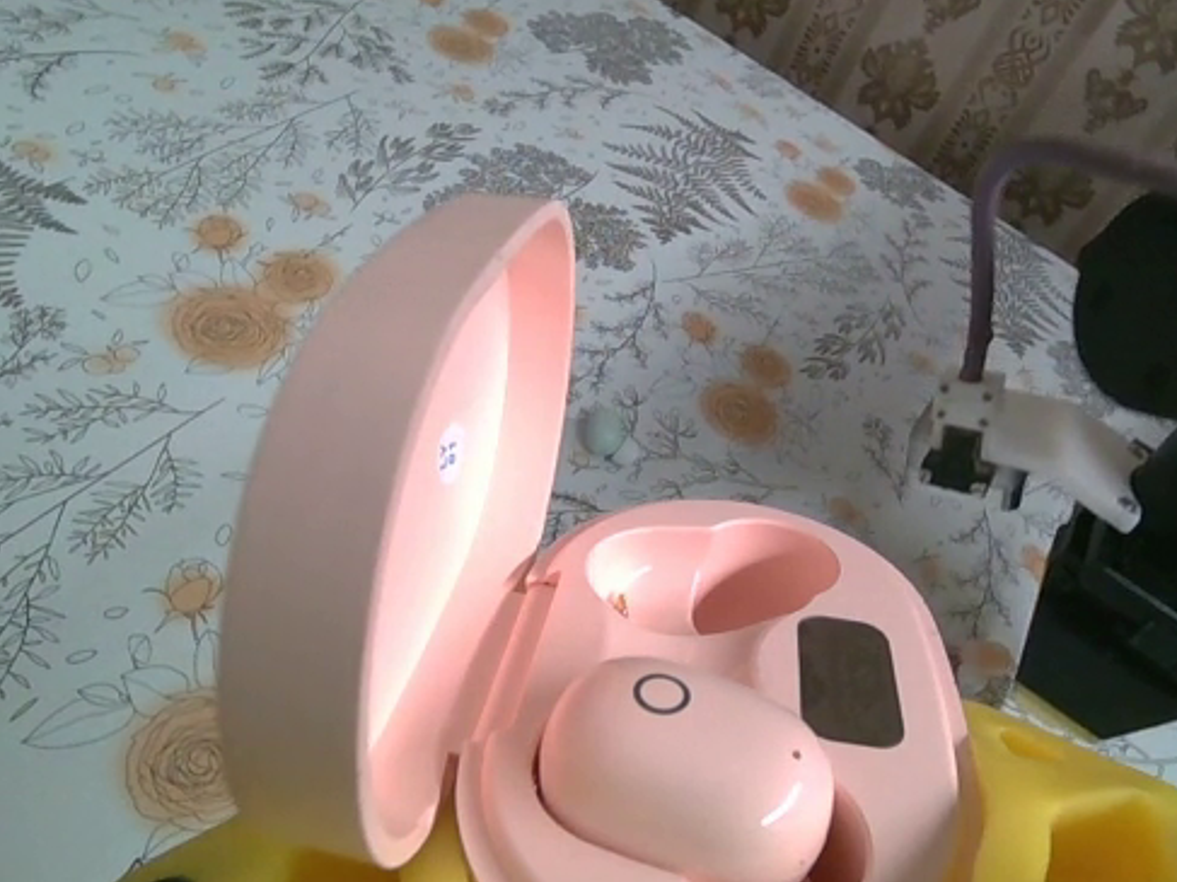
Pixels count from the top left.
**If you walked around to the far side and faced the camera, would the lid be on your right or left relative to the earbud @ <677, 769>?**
Right

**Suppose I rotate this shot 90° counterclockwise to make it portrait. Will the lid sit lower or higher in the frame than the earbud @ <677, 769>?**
Lower

